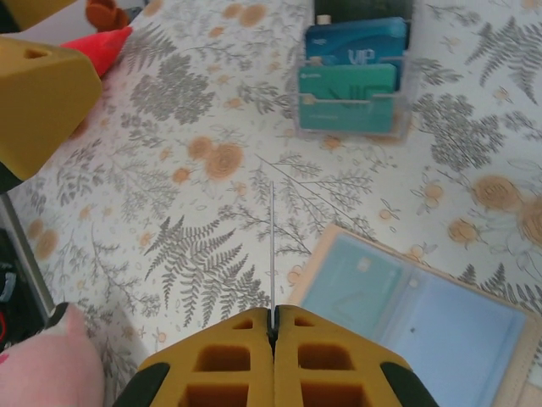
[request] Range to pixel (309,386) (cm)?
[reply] 5.8 centimeters
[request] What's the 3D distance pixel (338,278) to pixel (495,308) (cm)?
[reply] 10.7 centimeters
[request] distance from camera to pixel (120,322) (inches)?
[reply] 13.4 inches
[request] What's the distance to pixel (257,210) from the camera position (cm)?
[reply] 32.8 centimeters
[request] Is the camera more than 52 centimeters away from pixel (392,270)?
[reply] No
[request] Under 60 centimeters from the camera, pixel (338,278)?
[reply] Yes
